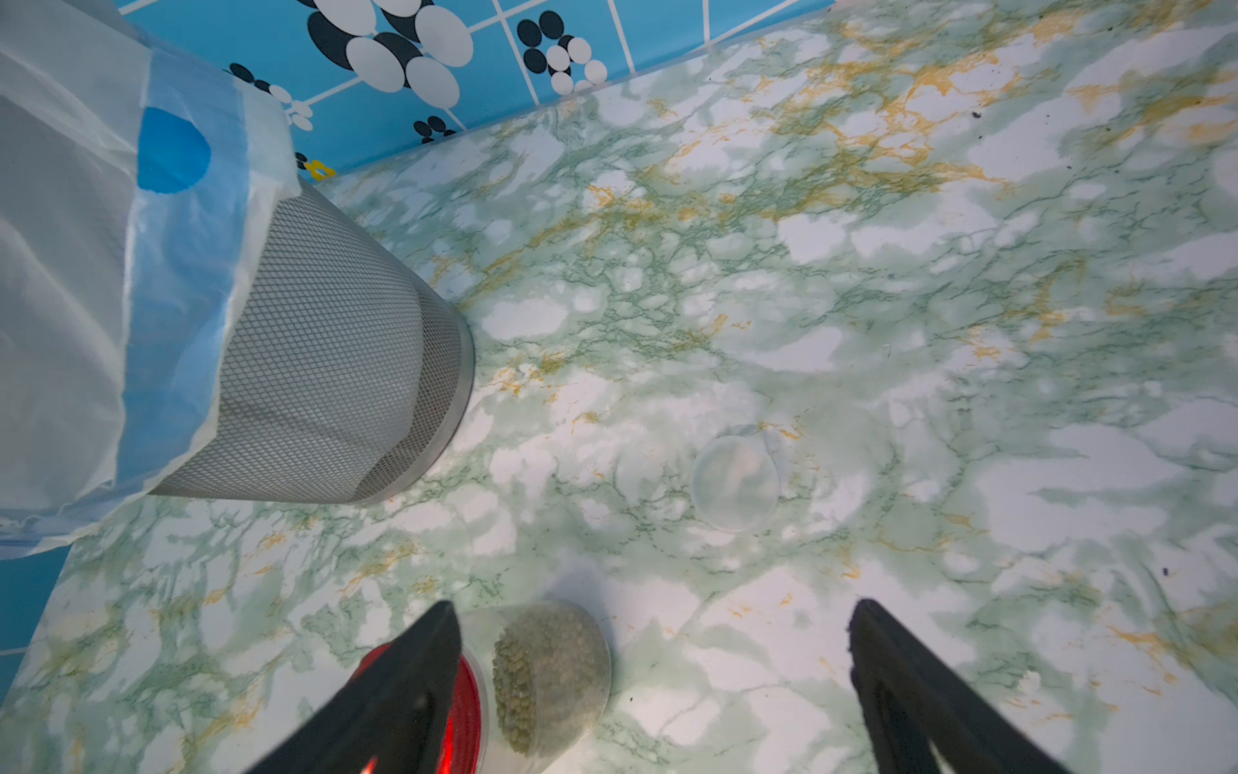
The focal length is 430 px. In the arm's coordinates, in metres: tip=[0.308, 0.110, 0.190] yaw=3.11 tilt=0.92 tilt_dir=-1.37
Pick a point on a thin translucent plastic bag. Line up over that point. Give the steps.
Thin translucent plastic bag: at (148, 165)
Where the gripper would land: (735, 603)
Offset right in the image ≈ -0.156 m
Offset up in the image ≈ 0.123 m
Image right, in the arm's axes = (cos(yaw), sin(yaw)) = (cos(3.11), sin(3.11)) = (-1.000, 0.032)
Image up, in the arm's axes = (-sin(yaw), cos(yaw)) = (-0.032, -1.000)
Move = offset right × image right + offset up × image up = -0.156 × (-1.000, 0.032) + 0.123 × (-0.032, -1.000) = (0.152, -0.128) m
Goal = tip + move = (0.308, 0.110) + (0.152, -0.128) = (0.460, -0.018) m
Distance to move = √(0.152² + (-0.128)²) = 0.199 m
Lined up already (within 0.02 m)? 0.199 ≥ 0.02, so no
